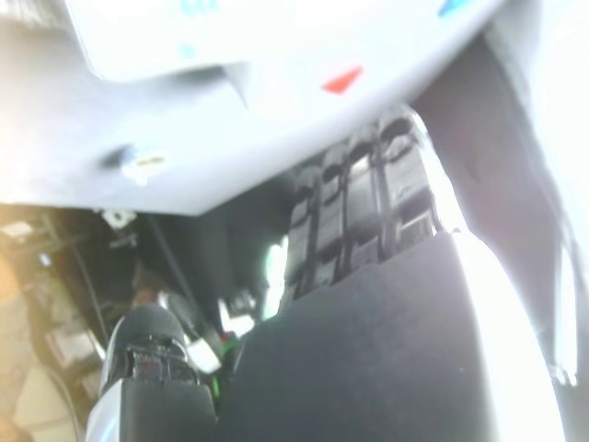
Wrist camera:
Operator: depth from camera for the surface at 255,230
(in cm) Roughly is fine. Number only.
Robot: 80
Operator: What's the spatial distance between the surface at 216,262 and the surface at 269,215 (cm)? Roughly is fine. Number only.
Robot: 18
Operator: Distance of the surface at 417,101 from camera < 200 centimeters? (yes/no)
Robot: Yes
